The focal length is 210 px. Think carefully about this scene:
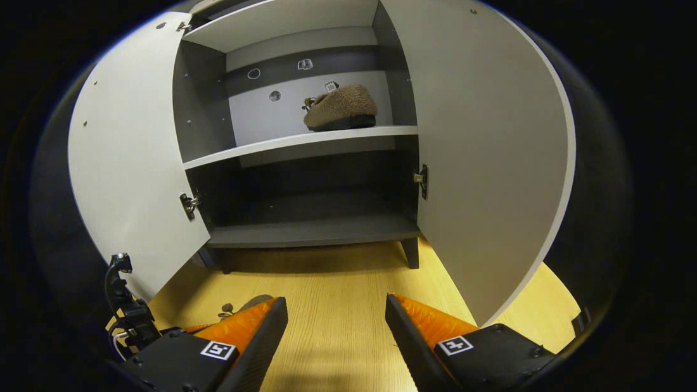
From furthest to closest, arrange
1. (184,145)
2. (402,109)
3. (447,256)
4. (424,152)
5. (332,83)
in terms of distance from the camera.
(332,83)
(402,109)
(184,145)
(424,152)
(447,256)

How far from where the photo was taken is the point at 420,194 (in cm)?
32.7

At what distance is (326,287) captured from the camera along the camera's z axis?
0.37 metres

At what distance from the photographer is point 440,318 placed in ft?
0.30

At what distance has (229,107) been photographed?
0.52 m

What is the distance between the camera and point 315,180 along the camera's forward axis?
63.9cm

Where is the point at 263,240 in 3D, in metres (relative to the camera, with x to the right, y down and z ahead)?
(-0.163, 0.097, 0.355)

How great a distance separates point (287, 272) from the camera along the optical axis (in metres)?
0.42

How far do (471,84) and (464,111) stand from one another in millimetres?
37

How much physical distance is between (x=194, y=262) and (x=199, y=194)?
11.16 inches

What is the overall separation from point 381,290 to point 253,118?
635mm

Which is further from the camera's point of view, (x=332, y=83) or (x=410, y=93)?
(x=332, y=83)

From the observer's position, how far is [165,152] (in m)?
0.26

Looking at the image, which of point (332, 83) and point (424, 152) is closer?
point (424, 152)

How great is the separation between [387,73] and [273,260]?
666 millimetres

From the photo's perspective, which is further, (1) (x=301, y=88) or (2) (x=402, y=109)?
(1) (x=301, y=88)

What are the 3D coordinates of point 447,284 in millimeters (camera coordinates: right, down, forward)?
(202, 193, 331)

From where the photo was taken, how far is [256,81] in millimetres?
493

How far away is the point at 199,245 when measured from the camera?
12.98 inches

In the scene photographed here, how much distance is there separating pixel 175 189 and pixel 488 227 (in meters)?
0.48

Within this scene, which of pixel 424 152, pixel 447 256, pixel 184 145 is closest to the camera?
pixel 447 256

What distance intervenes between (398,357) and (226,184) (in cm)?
60.1

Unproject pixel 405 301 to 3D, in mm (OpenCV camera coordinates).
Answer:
(42, 83, 121)
